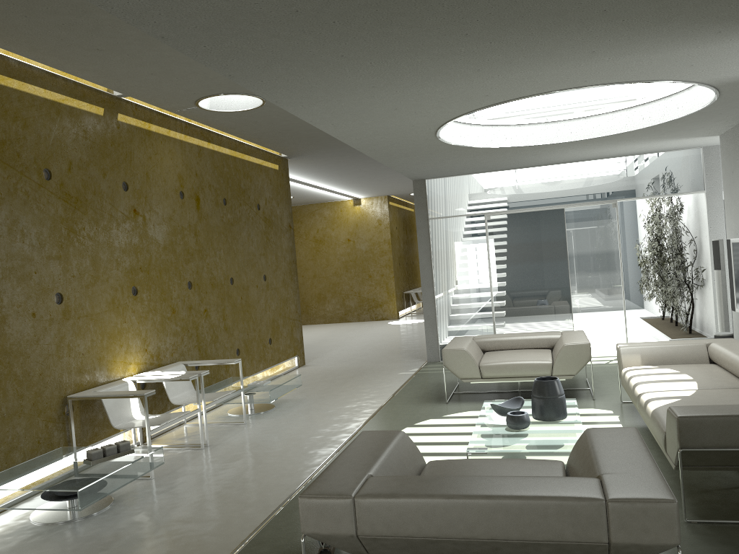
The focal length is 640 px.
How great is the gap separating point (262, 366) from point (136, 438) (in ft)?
9.18

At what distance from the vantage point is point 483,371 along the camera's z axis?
6.54 metres

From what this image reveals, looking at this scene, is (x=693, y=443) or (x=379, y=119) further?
(x=379, y=119)

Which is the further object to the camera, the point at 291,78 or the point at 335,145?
the point at 335,145

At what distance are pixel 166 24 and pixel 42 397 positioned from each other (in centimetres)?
326

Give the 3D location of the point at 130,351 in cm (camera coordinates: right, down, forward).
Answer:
(-224, 70, 598)

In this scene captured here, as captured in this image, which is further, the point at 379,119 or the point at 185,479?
the point at 379,119

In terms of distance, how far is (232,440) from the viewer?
5.91 meters

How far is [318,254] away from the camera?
17418mm

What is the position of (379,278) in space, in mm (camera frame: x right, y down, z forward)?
(259, 29, 17014)

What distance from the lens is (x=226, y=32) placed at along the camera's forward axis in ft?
10.3

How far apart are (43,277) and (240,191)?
12.3 feet

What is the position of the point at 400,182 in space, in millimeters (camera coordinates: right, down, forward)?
(693, -2129, 14469)

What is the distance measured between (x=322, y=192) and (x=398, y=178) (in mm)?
2277

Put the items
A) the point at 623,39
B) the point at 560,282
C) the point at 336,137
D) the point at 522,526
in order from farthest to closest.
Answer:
the point at 560,282 → the point at 336,137 → the point at 623,39 → the point at 522,526

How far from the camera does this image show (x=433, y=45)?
3556 millimetres

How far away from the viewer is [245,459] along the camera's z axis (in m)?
5.28

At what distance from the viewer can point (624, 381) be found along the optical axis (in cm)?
546

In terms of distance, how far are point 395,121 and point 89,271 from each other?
2.93m

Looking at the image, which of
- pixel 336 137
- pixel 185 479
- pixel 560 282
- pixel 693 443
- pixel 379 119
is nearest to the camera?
pixel 693 443

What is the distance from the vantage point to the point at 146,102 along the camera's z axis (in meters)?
6.35

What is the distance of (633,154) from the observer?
8602 millimetres

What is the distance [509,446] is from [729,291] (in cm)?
565
